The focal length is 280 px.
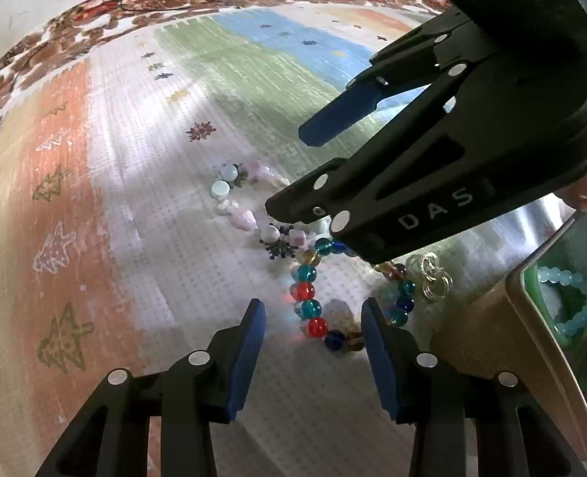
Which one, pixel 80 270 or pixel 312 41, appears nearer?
pixel 80 270

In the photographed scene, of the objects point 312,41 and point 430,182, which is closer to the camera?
point 430,182

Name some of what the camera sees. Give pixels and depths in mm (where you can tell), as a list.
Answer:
- light blue bracelet (572, 307)
- tin (537, 370): 62 mm
- patterned mat (78, 164): 170 mm

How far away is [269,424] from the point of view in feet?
0.318

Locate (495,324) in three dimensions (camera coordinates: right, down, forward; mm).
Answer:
(73, 32, 80)

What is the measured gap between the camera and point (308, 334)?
122 mm

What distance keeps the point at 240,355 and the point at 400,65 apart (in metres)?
0.140

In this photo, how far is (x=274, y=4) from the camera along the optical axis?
1.489 ft

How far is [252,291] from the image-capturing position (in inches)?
5.19

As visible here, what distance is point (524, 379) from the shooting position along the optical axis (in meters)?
0.067

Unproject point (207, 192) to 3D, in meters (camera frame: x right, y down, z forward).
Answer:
(-0.052, -0.027, 0.163)

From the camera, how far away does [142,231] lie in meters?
0.144

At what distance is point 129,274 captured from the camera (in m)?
0.129

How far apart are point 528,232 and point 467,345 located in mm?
140

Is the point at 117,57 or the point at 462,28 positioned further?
the point at 117,57

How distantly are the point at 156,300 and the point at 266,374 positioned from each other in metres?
0.063

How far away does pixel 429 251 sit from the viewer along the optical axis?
6.01 inches

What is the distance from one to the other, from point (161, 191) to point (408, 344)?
6.20 inches
